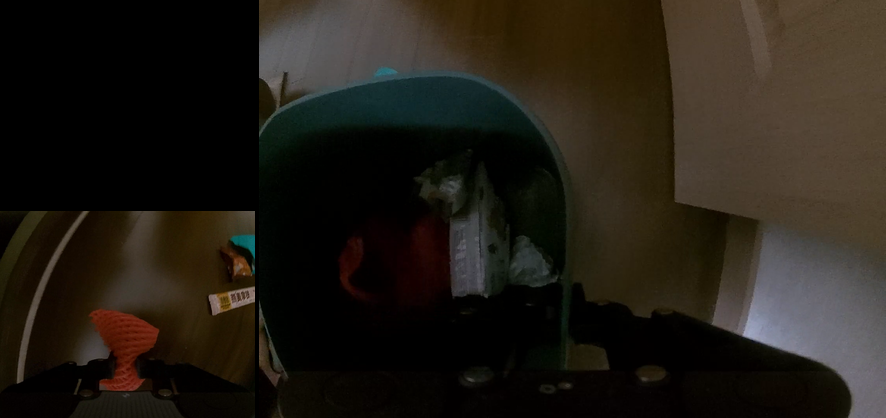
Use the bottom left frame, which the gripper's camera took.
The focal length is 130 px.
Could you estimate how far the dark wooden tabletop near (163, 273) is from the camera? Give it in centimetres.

20.4 cm

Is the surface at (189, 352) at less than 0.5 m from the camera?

yes

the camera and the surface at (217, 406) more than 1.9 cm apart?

yes

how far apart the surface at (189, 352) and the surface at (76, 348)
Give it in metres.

0.188 m

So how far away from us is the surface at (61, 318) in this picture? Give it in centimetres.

20.8 cm

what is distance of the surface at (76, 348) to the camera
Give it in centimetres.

20.6 cm

